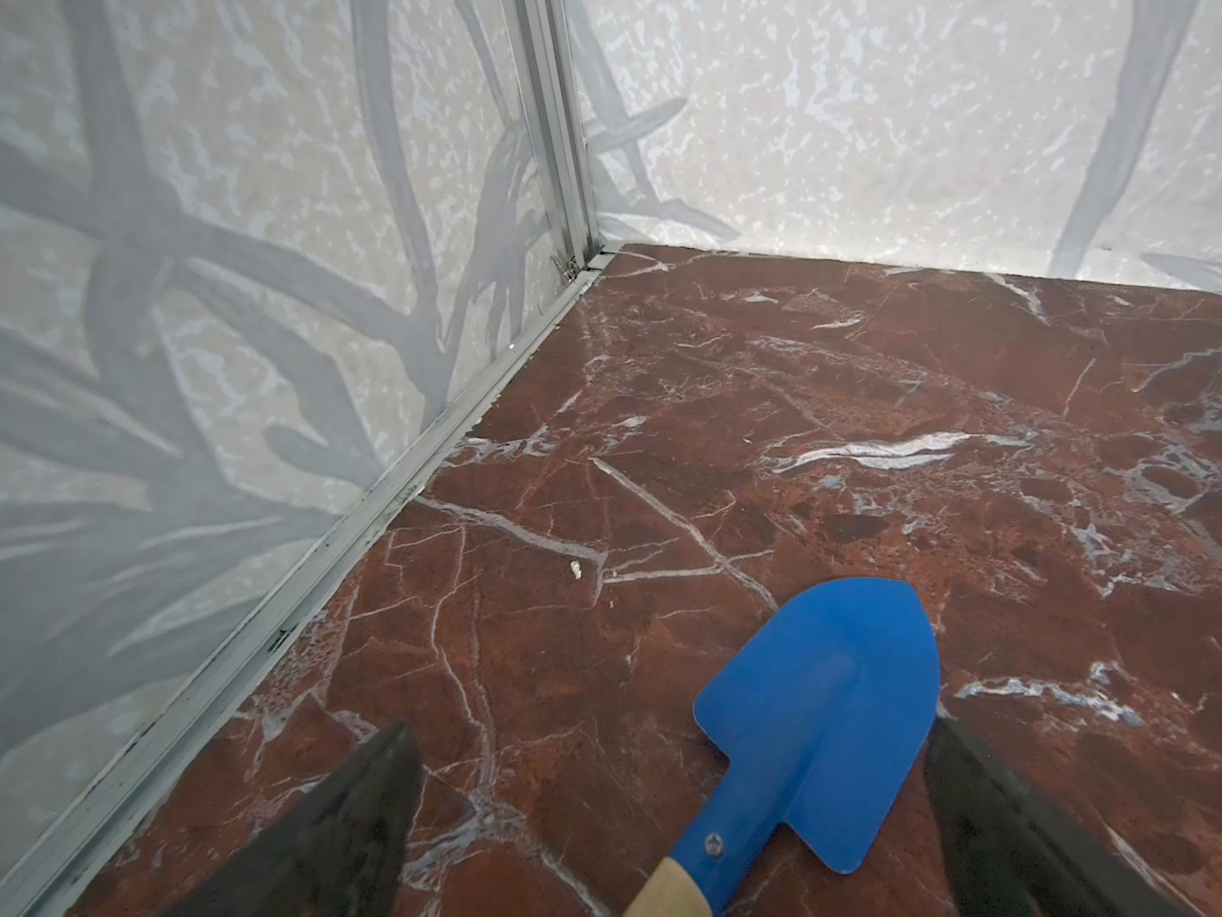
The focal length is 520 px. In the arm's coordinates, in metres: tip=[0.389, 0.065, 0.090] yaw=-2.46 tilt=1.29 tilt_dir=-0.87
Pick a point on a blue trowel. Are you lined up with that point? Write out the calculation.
Blue trowel: at (819, 708)
Where the gripper would land if lowered straight down: (682, 849)
Gap right in the picture ≈ 0.046 m
Gap up in the picture ≈ 0.037 m
Picture right, in the arm's axes = (cos(yaw), sin(yaw)) = (cos(-2.46), sin(-2.46)) = (-0.777, -0.630)
Picture up, in the arm's axes = (-sin(yaw), cos(yaw)) = (0.630, -0.777)
Move = gap right × picture right + gap up × picture up = 0.046 × (-0.777, -0.630) + 0.037 × (0.630, -0.777) = (-0.012, -0.058) m
Goal = tip + move = (0.389, 0.065) + (-0.012, -0.058) = (0.377, 0.007) m
Distance to move = √((-0.012)² + (-0.058)²) = 0.059 m
Lined up (within 0.02 m)? 0.059 ≥ 0.02, so no
